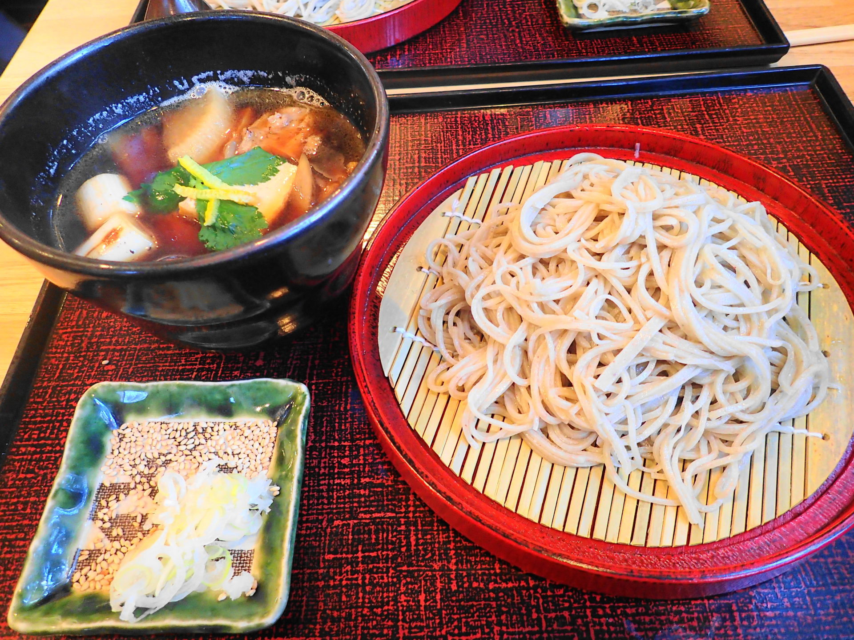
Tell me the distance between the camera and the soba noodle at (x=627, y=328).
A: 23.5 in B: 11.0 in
B: 11.0 in
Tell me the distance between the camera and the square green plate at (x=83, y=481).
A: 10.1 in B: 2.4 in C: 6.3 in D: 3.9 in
A: 10.1 in
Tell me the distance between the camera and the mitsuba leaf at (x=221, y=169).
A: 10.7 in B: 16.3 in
A: 10.7 in
